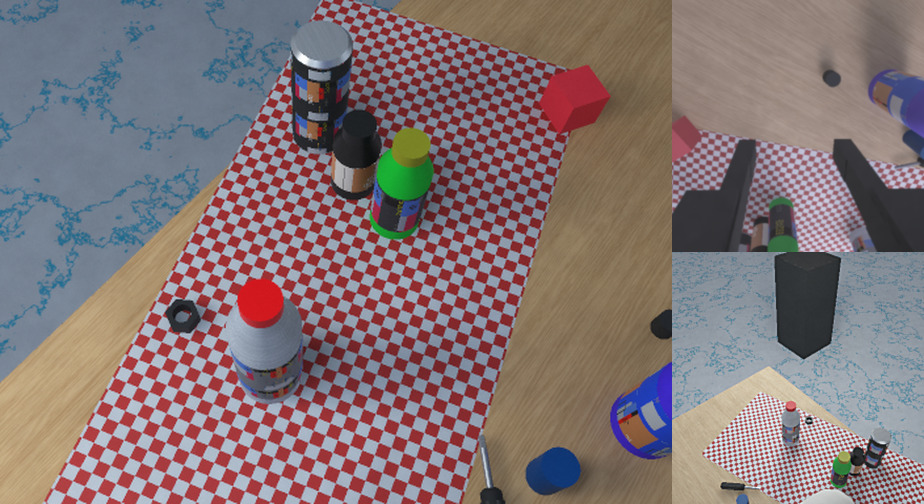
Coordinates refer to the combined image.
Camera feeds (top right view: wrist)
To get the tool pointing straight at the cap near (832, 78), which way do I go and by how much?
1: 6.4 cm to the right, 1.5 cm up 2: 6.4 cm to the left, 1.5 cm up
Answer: 1: 6.4 cm to the right, 1.5 cm up
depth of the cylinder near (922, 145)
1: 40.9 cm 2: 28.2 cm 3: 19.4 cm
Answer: 2: 28.2 cm
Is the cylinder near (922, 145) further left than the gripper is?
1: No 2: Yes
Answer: 1: No
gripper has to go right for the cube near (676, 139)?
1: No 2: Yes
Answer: 1: No
